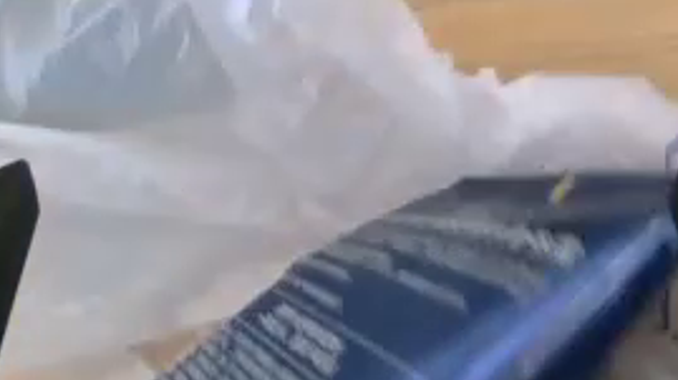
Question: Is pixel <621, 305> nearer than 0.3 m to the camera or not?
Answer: Yes.

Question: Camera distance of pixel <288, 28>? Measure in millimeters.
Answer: Around 171 mm.

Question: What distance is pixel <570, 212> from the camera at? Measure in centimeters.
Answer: Around 14.5 cm.

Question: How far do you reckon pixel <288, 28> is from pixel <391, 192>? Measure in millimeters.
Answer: Around 41 mm.

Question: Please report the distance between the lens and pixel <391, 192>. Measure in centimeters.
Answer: Around 17.8 cm.

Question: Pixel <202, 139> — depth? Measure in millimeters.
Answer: Around 181 mm.

